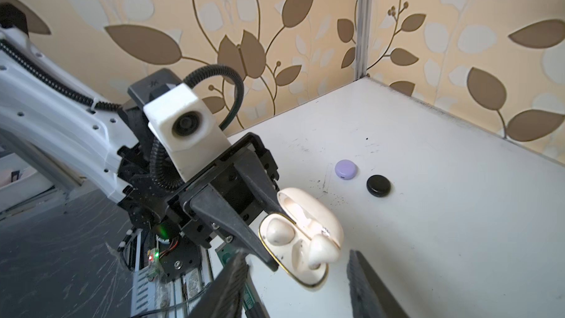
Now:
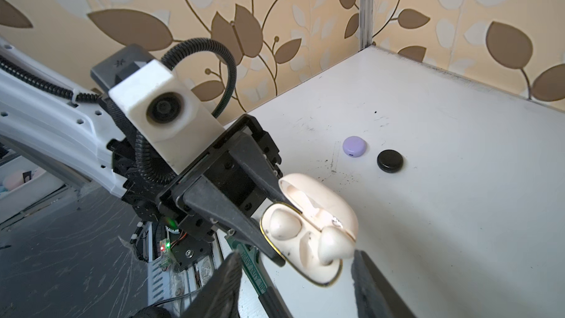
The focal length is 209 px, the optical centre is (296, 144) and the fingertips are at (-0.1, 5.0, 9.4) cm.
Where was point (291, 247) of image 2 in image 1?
[284, 252]
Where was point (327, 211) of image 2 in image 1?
[318, 222]
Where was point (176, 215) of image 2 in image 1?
[180, 219]
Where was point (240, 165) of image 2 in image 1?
[243, 177]
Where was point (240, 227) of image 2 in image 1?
[240, 233]
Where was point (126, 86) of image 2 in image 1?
[158, 104]
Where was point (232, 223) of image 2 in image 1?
[233, 228]
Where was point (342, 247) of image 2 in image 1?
[329, 252]
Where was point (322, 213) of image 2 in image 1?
[314, 224]
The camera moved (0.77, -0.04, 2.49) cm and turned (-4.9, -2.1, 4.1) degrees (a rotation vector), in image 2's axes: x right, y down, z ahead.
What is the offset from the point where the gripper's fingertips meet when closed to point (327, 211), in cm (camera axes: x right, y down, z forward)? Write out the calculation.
Match in image 1: (318, 222)
Lens distortion: small, but non-square pixels can throw off triangulation
Depth by eye ≈ 11.7 cm
Right of the camera ≈ 1.7 cm
Down from the camera ≈ 3.5 cm
Offset = (right, down, depth) − fingertips = (1.7, 3.5, 11.7) − (-0.1, 5.0, 9.4) = (1.8, -1.5, 2.3) cm
Would the fingertips close on that exact spot? no
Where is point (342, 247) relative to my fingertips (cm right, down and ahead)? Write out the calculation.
Match in image 1: (329, 252)
Lens distortion: small
Corrected for the turn = (329, 252) rotated by (4.9, 2.1, -4.1) degrees = (342, 228)
Shift in y = 228 − 247 = -19 px
Pixels from centre = 228 − 144 = 84 px
Depth = (focal length × move down − pixels from centre × move ahead) ÷ shift = (209 × (-0.04) − 84 × 2.49) ÷ (-19) = (-8.36 − 209.16) ÷ (-19) = -217.52 ÷ (-19) = 11.4 cm
Right of the camera ≈ 2.5 cm
Down from the camera ≈ 5.2 cm
Offset = (right, down, depth) − fingertips = (2.5, 5.2, 11.4) − (-0.1, 5.0, 9.4) = (2.6, 0.2, 2.0) cm
Would the fingertips close on that exact spot? no
